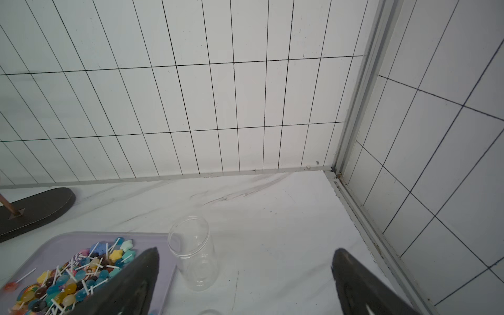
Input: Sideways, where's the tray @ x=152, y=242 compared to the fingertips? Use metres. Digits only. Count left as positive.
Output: +0.207
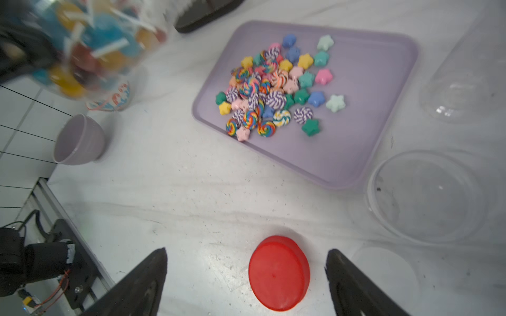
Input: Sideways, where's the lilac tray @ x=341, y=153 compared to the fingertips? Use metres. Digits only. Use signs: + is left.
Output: -0.126
